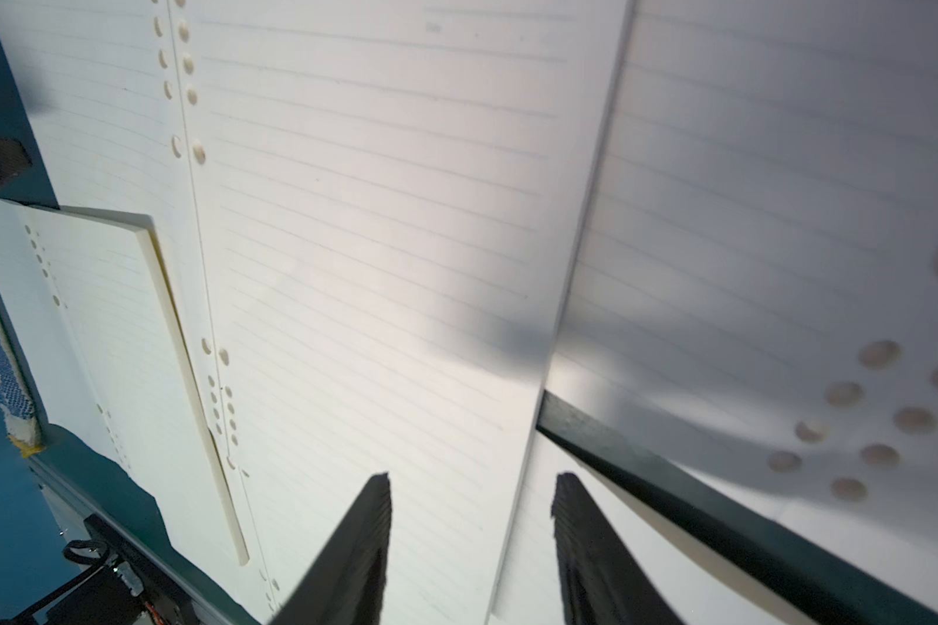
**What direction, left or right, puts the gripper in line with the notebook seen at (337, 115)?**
left

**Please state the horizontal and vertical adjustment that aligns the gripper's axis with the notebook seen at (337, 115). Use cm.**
left 3.7 / up 7.8

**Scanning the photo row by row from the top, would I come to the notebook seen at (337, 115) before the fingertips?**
yes

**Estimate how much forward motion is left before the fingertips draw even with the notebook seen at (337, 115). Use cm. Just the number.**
6.1

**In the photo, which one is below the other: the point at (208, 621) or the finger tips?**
the point at (208, 621)

